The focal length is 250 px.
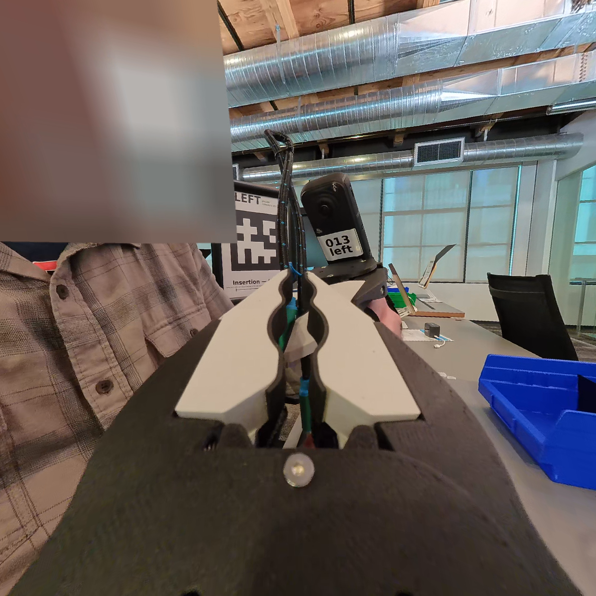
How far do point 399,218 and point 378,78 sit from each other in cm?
290.7

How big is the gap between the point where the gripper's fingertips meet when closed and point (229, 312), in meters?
0.064

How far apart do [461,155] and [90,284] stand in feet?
16.098

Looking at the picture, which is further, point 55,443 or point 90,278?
point 90,278

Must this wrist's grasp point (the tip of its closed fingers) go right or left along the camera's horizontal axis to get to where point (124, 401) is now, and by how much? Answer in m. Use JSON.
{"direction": "left", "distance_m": 0.162}

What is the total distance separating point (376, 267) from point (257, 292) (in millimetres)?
148

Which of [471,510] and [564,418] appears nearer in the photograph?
[471,510]

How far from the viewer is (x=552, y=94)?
8.367 feet

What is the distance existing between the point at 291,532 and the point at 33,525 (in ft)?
0.804

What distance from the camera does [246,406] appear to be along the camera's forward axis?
66 millimetres

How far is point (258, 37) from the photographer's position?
2672 millimetres

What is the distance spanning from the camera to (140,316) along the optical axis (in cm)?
28.0

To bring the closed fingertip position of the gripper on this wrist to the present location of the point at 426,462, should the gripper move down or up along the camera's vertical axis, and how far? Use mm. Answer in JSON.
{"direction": "down", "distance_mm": 51}

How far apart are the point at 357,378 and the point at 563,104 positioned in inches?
173.90

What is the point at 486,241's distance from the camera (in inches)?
181.73

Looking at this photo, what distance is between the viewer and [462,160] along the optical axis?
149.90 inches

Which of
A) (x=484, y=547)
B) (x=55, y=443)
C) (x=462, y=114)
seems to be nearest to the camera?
(x=484, y=547)

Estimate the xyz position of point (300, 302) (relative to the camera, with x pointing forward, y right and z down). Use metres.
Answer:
(0.155, 0.002, 0.003)

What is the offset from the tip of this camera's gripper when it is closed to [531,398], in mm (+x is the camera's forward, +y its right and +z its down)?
(314, 435, 203)

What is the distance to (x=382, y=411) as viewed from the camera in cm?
6.5

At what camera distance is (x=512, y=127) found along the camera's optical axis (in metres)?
3.960

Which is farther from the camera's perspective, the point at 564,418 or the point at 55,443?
the point at 564,418

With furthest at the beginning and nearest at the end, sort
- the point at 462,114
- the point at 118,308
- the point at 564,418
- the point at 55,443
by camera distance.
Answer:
the point at 462,114 → the point at 564,418 → the point at 118,308 → the point at 55,443

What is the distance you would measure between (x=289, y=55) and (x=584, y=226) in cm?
496.3

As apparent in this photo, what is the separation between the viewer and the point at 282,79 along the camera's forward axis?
243.3cm

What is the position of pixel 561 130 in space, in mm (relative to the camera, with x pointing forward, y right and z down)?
(3856, 4062, -2578)

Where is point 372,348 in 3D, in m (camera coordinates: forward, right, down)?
(0.083, 0.025, 0.017)
